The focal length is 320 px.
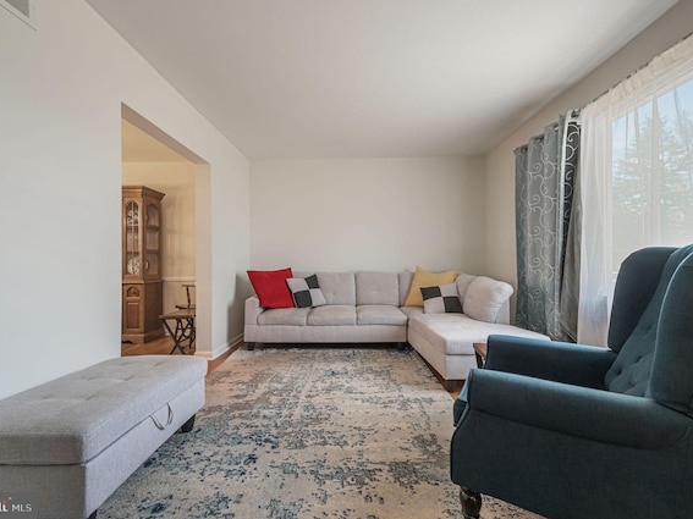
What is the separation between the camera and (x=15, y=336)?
4.64 feet

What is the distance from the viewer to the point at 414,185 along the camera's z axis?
181 inches

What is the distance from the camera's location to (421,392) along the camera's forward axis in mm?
2513

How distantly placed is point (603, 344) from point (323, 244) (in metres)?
3.29

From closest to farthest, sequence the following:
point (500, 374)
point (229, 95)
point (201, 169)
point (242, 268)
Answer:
point (500, 374), point (229, 95), point (201, 169), point (242, 268)

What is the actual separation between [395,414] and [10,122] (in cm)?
257

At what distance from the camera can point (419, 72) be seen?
243 centimetres

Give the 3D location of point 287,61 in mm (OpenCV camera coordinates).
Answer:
(-418, -1407, 2282)

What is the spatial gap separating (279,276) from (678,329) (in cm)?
371

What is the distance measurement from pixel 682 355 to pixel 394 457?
4.26 ft

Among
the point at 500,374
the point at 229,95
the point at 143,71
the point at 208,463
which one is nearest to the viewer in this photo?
the point at 500,374

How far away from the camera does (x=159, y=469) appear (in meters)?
1.58

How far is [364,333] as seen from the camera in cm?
371

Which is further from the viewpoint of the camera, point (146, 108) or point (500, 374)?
point (146, 108)

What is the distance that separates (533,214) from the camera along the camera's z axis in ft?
9.79

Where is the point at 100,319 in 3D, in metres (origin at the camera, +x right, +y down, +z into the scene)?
(-1.48, 0.36, 1.92)

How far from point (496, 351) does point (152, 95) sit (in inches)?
113

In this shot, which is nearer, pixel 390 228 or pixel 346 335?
pixel 346 335

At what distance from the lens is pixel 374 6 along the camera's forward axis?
178 cm

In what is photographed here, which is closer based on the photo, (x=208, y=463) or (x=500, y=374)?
(x=500, y=374)

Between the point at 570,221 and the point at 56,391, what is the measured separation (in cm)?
336

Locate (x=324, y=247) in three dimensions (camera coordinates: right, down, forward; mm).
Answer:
(-320, -175, 4630)

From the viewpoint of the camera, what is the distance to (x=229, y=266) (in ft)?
12.9
